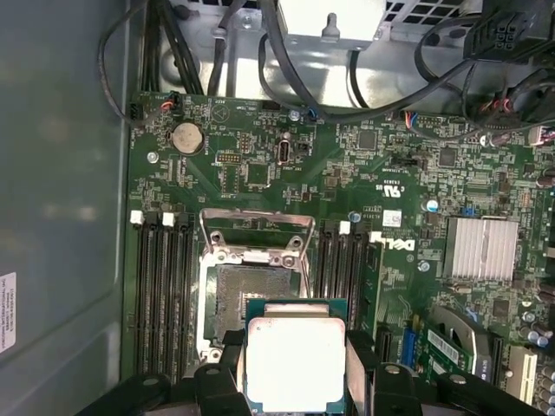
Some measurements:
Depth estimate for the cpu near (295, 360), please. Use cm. 14.4 centimetres
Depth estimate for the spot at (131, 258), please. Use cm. 23.7 centimetres
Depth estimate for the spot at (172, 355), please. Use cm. 24.4 centimetres
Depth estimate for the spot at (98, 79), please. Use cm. 19.2 centimetres
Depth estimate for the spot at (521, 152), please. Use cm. 24.4 centimetres
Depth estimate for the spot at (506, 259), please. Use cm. 23.6 centimetres
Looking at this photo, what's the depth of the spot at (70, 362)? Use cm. 18.4 centimetres
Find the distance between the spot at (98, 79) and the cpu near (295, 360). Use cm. 18.2 centimetres
